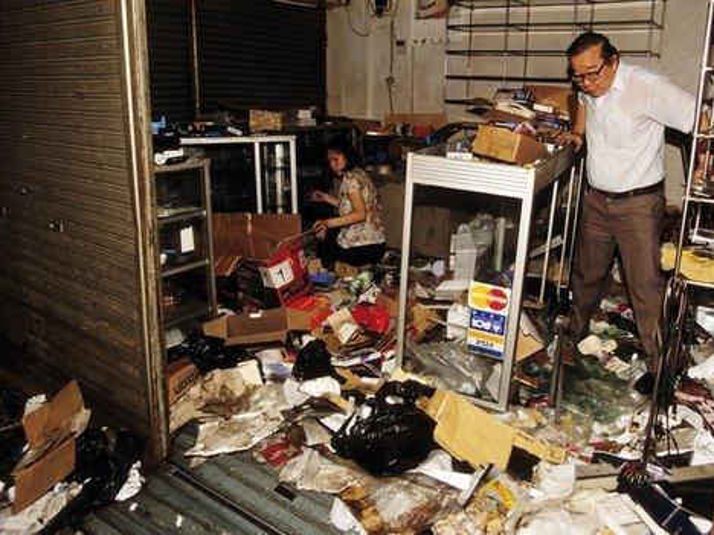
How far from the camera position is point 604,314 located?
495 cm

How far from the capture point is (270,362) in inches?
169

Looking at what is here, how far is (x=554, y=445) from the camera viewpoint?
3270mm

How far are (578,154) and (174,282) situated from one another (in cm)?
355

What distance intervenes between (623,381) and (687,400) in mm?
421

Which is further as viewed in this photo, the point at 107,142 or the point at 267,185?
the point at 267,185

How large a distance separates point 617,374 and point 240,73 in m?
5.40

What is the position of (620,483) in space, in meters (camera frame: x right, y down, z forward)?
(1.38, 1.14, 2.85)

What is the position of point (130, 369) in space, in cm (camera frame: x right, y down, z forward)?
(-124, 56, 320)

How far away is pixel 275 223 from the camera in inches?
211

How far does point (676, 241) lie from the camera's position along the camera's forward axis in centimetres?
442

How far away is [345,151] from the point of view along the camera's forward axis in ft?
17.4

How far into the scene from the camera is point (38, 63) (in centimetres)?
320

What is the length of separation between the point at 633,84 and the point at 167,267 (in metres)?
3.50

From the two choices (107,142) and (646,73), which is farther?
(646,73)

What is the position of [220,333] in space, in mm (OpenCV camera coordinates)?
(-1031, 499, 4373)

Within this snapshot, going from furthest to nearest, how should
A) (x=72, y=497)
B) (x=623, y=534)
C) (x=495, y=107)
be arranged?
(x=495, y=107) → (x=72, y=497) → (x=623, y=534)

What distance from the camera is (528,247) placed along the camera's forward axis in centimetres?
329

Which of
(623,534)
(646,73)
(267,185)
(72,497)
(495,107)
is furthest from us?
(267,185)

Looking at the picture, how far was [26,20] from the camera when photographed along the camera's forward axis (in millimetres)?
3211

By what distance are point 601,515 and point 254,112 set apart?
470 centimetres

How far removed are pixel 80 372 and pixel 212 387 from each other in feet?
2.66

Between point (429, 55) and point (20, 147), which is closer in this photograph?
point (20, 147)
